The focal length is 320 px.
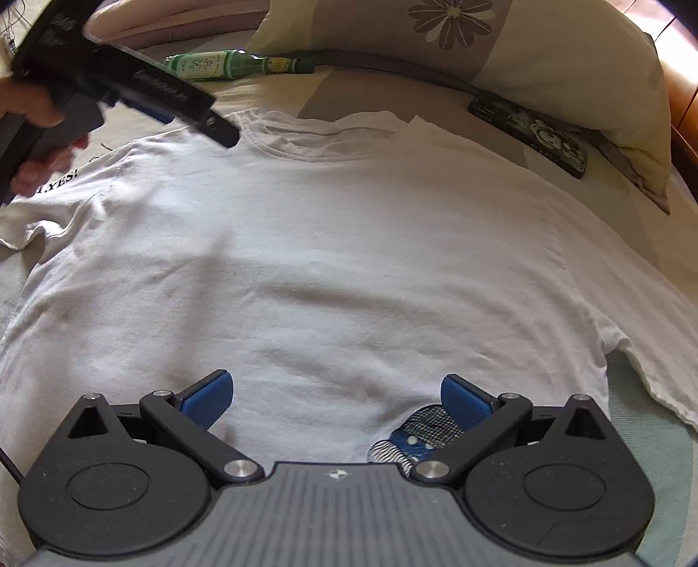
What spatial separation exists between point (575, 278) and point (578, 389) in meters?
0.087

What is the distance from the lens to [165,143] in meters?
0.287

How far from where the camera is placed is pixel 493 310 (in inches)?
7.30

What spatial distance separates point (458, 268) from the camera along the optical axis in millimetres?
200

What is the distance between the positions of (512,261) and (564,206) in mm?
108

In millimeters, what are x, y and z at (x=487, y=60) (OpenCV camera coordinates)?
(186, -297, 289)

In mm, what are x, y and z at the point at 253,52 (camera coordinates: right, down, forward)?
(-126, -375, 376)

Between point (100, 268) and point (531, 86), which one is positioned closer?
point (100, 268)

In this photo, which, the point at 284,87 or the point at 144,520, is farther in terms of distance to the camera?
the point at 284,87

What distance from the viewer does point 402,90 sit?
1.107 ft

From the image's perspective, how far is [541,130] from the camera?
30.2 centimetres

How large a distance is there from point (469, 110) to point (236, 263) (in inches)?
12.78

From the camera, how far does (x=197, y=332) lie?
179 mm

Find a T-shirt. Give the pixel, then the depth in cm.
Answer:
(333, 261), 20.2 cm

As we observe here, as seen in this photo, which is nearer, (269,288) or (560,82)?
(269,288)

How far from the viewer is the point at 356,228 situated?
0.710 ft

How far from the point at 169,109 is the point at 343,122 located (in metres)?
0.186

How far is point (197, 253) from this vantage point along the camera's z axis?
20.6cm
